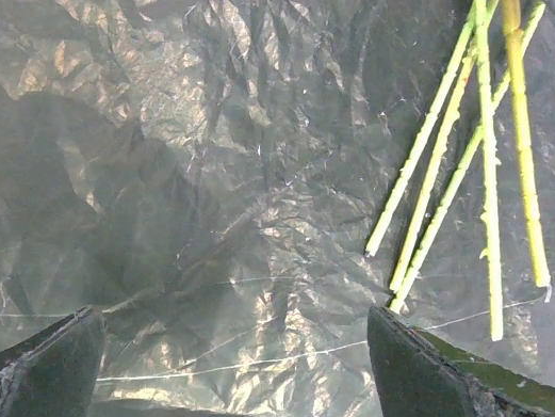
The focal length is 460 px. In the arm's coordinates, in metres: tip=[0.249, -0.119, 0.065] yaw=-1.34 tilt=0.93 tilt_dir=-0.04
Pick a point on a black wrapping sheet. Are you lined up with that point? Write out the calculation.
Black wrapping sheet: pixel (127, 155)
Where the gripper would land if lowered straight down: (193, 302)
Error right in the picture ≈ -0.029 m
Error up in the picture ≈ 0.060 m
Picture right, in the arm's axes = (cos(yaw), sin(yaw)) = (cos(-1.34), sin(-1.34)) = (0.229, -0.973)
Picture up, in the arm's axes = (-sin(yaw), cos(yaw)) = (0.973, 0.229)
Move = error right · picture right + error up · picture up = -0.029 · (0.229, -0.973) + 0.060 · (0.973, 0.229) = (0.052, 0.042) m
New position = tip + move = (0.249, -0.119) + (0.052, 0.042) = (0.301, -0.077) m
Length of the move = √(0.052² + 0.042²) = 0.067 m
Lined up (within 0.02 m)? 0.067 ≥ 0.02, so no
